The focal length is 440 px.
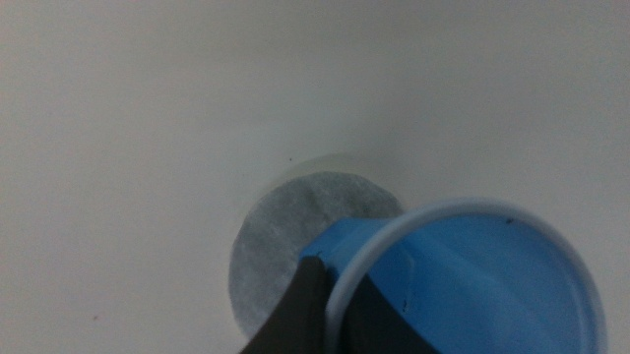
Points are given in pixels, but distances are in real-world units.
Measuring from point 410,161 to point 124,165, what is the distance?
0.133 metres

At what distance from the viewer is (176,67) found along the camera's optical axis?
20.9 centimetres

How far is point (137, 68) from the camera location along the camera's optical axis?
20.6 centimetres

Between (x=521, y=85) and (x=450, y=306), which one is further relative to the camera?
(x=521, y=85)

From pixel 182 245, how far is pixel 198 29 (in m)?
0.103

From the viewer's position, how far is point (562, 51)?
24.2cm

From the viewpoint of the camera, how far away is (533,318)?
0.526ft

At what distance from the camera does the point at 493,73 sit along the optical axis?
0.234 metres

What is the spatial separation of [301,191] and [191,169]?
0.051 metres

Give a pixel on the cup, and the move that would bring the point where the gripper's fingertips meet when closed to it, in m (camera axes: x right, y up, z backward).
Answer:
(472, 285), offset (0.052, -0.010, -0.045)

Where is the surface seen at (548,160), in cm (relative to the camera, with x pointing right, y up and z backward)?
(11.7, 1.0, -23.0)

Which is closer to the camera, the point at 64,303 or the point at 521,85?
the point at 64,303

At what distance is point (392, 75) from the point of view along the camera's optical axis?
0.739 ft

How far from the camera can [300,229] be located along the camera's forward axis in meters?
0.203

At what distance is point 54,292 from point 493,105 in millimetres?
222

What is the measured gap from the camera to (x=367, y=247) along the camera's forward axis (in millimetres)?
180

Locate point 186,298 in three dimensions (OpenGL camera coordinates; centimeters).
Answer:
(-5.8, -5.2, -19.3)

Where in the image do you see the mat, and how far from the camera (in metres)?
[281, 236], 0.201 metres

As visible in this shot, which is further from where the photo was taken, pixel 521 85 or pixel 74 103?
pixel 521 85
